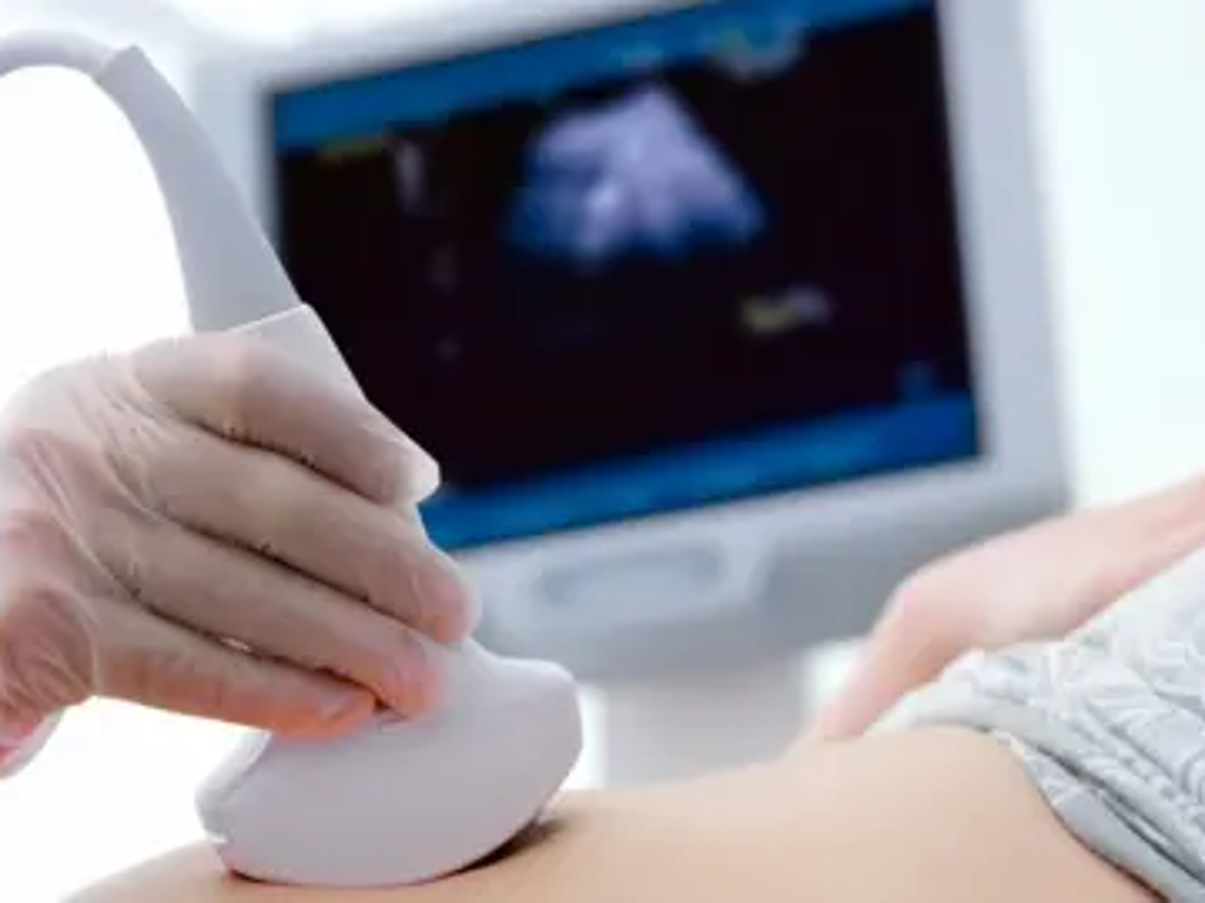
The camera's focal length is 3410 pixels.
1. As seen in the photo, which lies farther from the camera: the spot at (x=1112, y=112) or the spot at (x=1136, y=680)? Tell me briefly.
The spot at (x=1112, y=112) is further away.
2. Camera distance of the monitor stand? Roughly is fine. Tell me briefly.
I'd say 1.4 m.
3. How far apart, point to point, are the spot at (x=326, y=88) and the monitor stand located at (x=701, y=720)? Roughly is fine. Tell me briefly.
About 0.3 m, straight-line.
